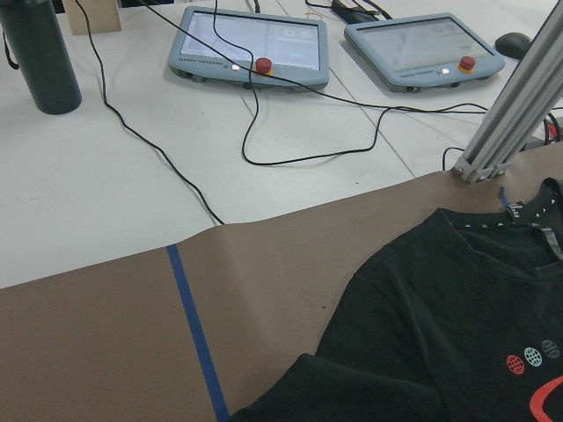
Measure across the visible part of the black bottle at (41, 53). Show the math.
Real size ≈ 6.8 cm
Opposite edges: (17, 61), (64, 46)
Size in pixels = √((64 − 17)² + (61 − 46)²) = 49 px
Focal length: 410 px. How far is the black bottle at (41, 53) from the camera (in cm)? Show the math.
Distance from the camera = focal length × real size / size in pixels = 410 × 6.8 / 49 = 56.9 cm
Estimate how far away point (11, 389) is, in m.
0.322
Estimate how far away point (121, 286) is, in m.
0.385
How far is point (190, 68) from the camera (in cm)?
73.3
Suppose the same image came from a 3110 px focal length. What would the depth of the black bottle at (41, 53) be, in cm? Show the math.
Distance from the camera = focal length × real size / size in pixels = 3110 × 6.8 / 49 = 431.6 cm
